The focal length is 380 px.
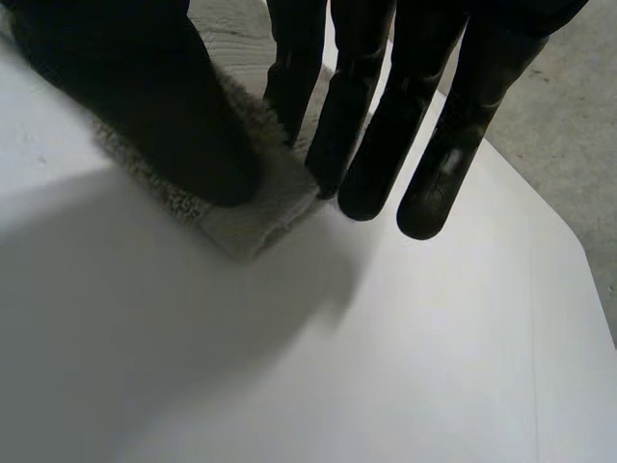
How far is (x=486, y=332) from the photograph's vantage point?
0.22 m

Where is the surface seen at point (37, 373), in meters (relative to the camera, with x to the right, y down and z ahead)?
(-0.063, 0.034, 0.088)

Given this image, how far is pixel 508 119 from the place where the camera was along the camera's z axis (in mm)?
573

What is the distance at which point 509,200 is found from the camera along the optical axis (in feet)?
1.41

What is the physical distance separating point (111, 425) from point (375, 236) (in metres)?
0.15

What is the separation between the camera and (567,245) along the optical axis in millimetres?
490

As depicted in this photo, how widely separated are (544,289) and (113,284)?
0.34 m

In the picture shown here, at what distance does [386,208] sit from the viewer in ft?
0.74

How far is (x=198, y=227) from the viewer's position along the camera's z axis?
132 millimetres

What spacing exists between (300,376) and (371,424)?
33 mm

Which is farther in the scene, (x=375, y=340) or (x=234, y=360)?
(x=375, y=340)

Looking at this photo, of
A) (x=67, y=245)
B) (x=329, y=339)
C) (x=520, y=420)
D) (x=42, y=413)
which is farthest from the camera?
(x=520, y=420)

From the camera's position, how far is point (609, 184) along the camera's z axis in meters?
0.55

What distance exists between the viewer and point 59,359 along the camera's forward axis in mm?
91

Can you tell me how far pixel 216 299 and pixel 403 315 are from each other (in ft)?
0.32

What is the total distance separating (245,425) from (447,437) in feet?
0.31

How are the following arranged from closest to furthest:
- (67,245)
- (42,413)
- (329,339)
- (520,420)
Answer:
(42,413) < (67,245) < (329,339) < (520,420)

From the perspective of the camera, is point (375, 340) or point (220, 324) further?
point (375, 340)

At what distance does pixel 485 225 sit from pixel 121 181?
0.29 metres

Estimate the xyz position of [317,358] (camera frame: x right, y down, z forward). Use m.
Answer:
(0.005, 0.047, 0.137)

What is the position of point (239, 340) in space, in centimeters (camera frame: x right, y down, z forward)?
(-2.1, 3.6, 12.2)

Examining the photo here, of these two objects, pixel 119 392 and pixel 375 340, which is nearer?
pixel 119 392

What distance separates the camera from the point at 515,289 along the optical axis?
28.3cm
